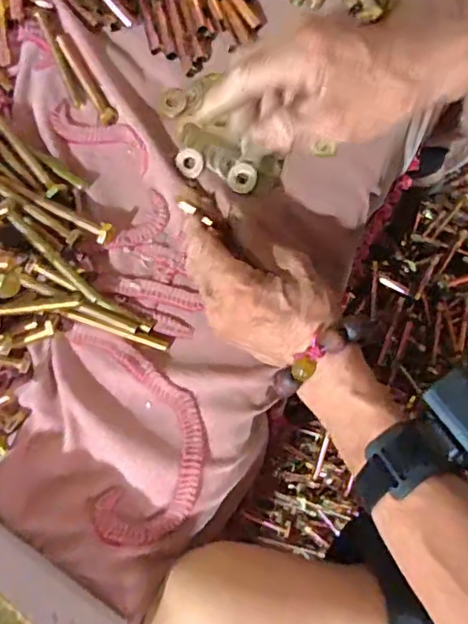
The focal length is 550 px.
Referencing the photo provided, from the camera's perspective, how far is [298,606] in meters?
0.361

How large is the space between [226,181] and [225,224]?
75mm

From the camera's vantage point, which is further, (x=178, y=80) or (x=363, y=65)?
(x=178, y=80)

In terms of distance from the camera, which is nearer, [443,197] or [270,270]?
[270,270]

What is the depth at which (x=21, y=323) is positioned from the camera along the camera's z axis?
0.446 meters

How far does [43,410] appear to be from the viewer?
1.422ft

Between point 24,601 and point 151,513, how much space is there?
0.091 m

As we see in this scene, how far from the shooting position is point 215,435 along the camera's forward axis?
1.368 ft

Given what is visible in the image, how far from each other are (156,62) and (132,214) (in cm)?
14.7

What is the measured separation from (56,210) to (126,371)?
0.140 m

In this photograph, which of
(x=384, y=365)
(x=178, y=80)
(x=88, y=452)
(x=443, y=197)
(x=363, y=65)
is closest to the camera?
(x=363, y=65)

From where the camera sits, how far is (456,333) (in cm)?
69.9

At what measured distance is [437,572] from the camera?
303 mm

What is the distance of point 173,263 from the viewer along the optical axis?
44.2cm

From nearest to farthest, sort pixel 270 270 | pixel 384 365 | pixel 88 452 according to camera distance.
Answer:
1. pixel 270 270
2. pixel 88 452
3. pixel 384 365

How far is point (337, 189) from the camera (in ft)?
1.463

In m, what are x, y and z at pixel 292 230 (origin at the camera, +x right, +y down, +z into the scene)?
(0.050, -0.068, 0.436)

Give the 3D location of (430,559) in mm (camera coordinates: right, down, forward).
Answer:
(111, 135, 307)

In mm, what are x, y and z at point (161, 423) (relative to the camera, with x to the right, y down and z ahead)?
(-50, 79, 419)

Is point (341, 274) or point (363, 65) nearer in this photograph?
point (363, 65)

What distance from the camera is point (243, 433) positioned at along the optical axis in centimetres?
42.4

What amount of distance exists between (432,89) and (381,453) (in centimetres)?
22.4

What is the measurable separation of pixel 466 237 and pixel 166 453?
596 mm
